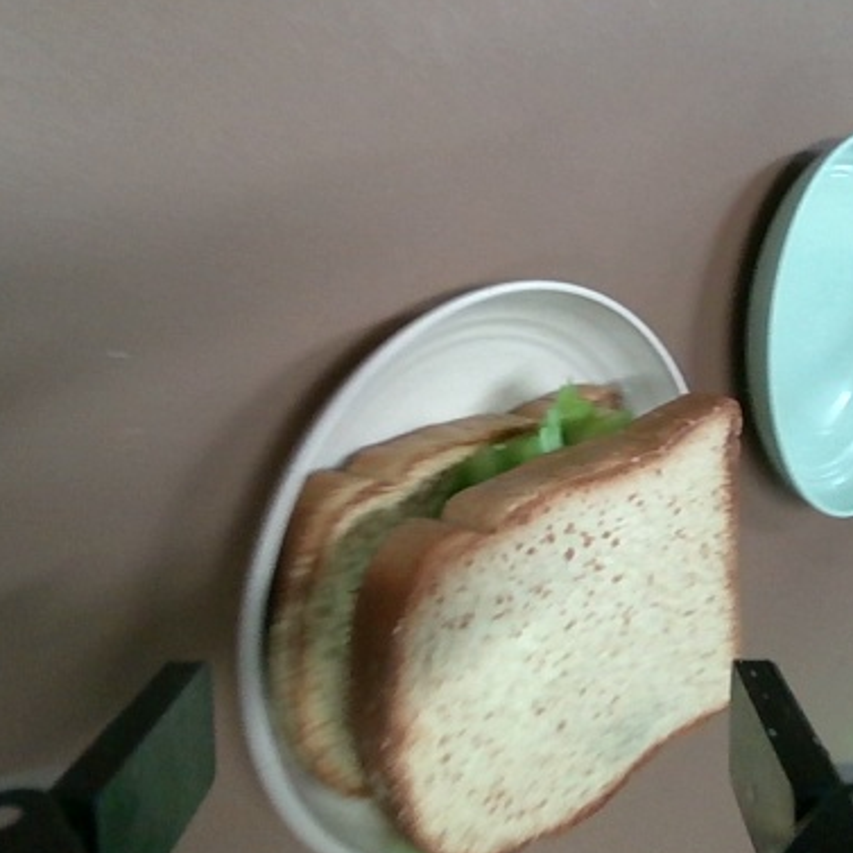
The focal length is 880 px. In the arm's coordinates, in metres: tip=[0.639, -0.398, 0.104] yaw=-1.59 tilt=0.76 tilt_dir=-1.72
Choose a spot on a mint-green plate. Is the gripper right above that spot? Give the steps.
Mint-green plate: pixel (851, 297)
Spot straight below the gripper: (213, 520)
Gap right in the picture ≈ 0.350 m
Gap up in the picture ≈ 0.031 m
Picture right, in the arm's axes = (cos(yaw), sin(yaw)) = (cos(-1.59), sin(-1.59)) = (-0.019, -1.000)
Picture up, in the arm's axes = (-sin(yaw), cos(yaw)) = (1.000, -0.019)
Move = gap right * picture right + gap up * picture up = 0.350 * (-0.019, -1.000) + 0.031 * (1.000, -0.019) = (0.024, -0.351) m
New position = tip + move = (0.639, -0.398) + (0.024, -0.351) = (0.663, -0.749) m
Length of the move = sqrt(0.024^2 + (-0.351)^2) = 0.352 m
Lined up (within 0.02 m)? 0.352 >= 0.02, so no
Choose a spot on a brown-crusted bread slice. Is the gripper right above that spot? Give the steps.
Brown-crusted bread slice: pixel (546, 632)
Spot straight below the gripper: (213, 520)
Gap right in the picture ≈ 0.068 m
Gap up in the picture ≈ -0.035 m
Picture right, in the arm's axes = (cos(yaw), sin(yaw)) = (cos(-1.59), sin(-1.59)) = (-0.019, -1.000)
Picture up, in the arm's axes = (-sin(yaw), cos(yaw)) = (1.000, -0.019)
Move = gap right * picture right + gap up * picture up = 0.068 * (-0.019, -1.000) + (-0.035) * (1.000, -0.019) = (-0.036, -0.067) m
New position = tip + move = (0.639, -0.398) + (-0.036, -0.067) = (0.603, -0.465) m
Length of the move = sqrt((-0.036)^2 + (-0.067)^2) = 0.076 m
Lined up (within 0.02 m)? 0.076 >= 0.02, so no
